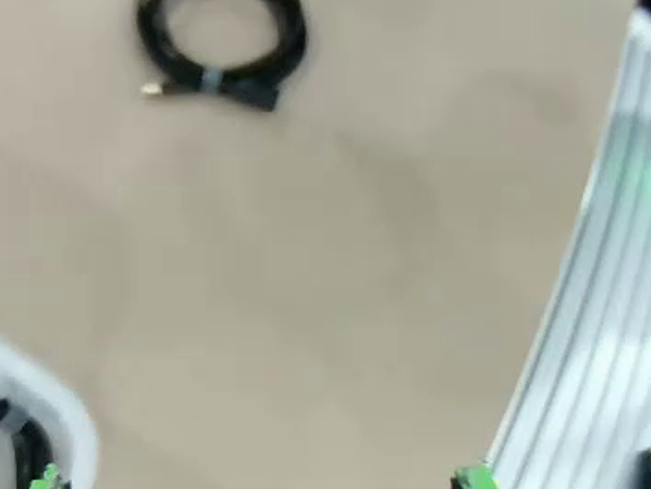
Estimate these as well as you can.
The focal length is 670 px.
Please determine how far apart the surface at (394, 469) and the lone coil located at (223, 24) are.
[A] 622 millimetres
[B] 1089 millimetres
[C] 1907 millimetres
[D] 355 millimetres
D
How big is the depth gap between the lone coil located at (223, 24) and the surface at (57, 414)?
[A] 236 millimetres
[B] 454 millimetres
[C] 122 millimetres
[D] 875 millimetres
A
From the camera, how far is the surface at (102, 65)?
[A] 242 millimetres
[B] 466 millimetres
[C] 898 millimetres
B
